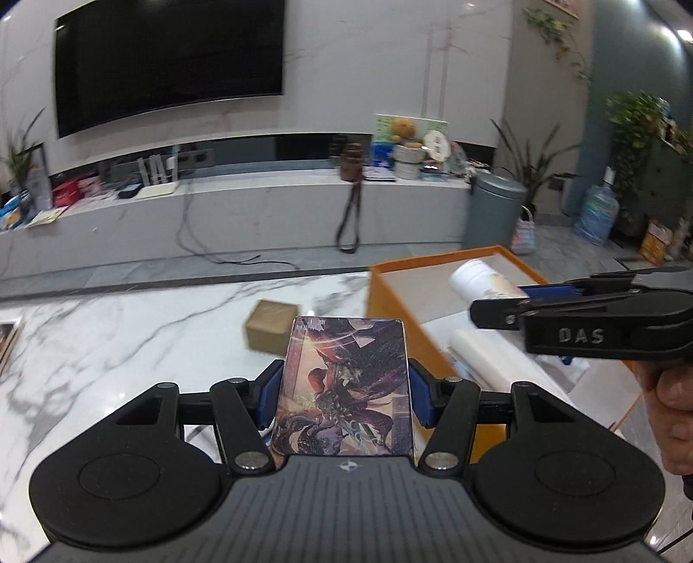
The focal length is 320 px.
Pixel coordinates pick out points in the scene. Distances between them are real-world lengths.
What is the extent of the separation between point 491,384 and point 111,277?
152.3cm

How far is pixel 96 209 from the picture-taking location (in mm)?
1112

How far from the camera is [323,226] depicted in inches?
55.62

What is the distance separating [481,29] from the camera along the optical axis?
1156mm

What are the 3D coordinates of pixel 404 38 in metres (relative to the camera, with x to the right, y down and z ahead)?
(0.273, -1.183, 1.174)

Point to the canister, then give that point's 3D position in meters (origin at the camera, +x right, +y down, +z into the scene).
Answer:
[477,279], at (0.081, -0.006, 0.190)

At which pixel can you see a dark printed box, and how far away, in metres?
(344,386), 0.125 metres

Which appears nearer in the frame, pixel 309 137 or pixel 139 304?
pixel 139 304

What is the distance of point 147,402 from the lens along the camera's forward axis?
7.9cm

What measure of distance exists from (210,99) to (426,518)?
148.8cm

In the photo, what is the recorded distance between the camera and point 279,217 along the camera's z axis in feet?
4.421

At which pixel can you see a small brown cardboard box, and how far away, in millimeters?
(271,325), 375 millimeters

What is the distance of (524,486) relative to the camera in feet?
0.152

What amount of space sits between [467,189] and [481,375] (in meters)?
1.299

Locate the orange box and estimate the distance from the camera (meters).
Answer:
(390, 299), 0.326 meters

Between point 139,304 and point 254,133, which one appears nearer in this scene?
point 139,304

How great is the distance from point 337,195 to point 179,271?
757 mm

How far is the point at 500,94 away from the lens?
1.385 meters

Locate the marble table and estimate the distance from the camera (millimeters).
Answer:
(130,347), 377 millimeters

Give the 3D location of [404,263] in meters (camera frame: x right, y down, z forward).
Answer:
(0.066, -0.029, 0.368)

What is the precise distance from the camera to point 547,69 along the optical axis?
128.8cm

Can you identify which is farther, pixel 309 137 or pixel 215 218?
pixel 309 137
